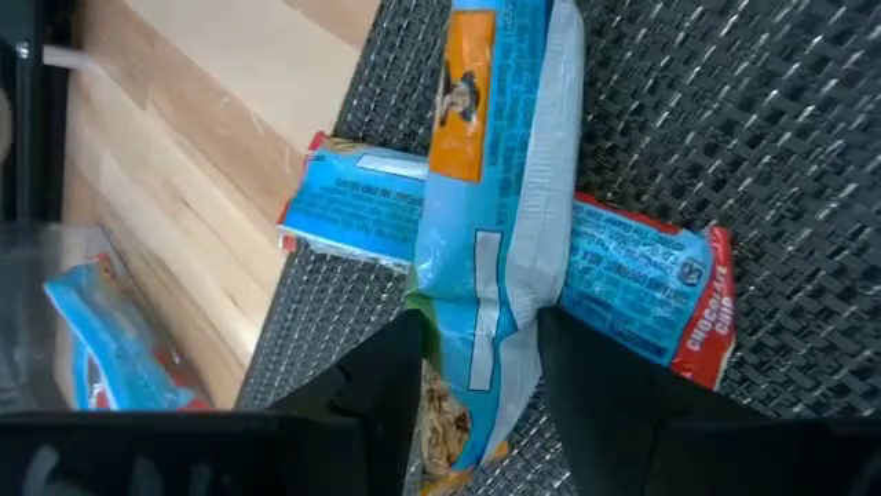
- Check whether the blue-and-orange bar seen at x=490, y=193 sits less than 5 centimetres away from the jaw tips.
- Yes.
